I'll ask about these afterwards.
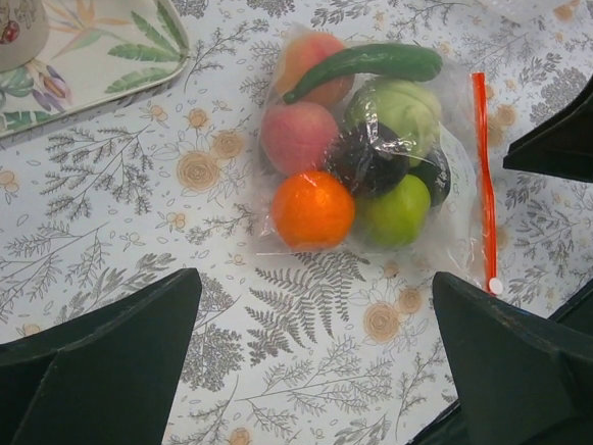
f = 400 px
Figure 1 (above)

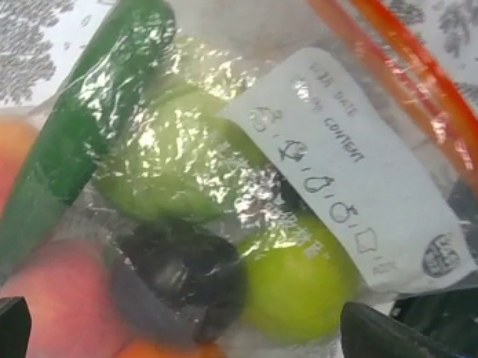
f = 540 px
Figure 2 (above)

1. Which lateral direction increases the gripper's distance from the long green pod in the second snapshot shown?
right
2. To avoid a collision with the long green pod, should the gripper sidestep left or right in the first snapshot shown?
left
